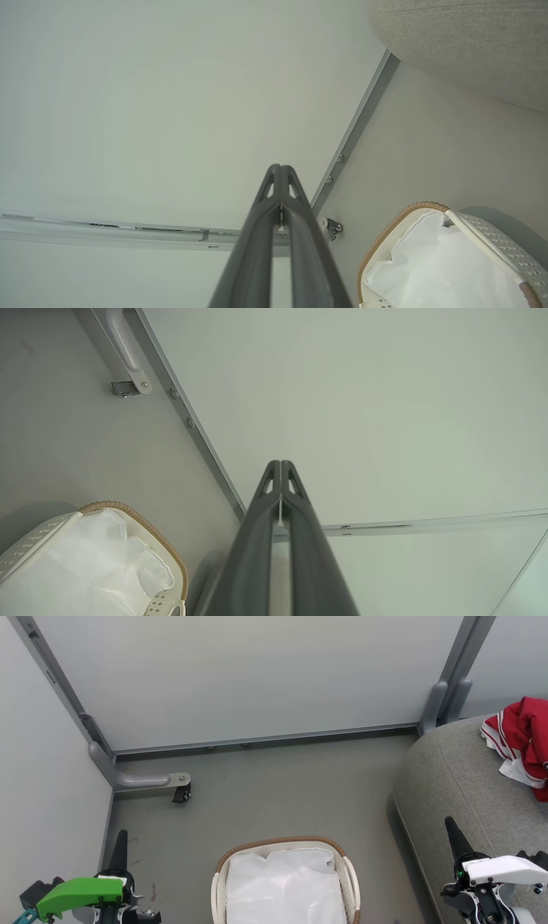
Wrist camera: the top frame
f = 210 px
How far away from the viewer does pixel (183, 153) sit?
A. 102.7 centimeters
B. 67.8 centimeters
B
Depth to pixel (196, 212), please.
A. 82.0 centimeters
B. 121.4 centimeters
A
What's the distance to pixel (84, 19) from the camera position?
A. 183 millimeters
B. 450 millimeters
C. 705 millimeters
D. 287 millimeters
B
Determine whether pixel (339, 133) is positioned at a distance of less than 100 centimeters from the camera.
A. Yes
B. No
A
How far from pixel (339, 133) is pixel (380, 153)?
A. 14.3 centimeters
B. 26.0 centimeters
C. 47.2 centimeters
A
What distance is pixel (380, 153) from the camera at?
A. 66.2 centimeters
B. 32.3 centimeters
A
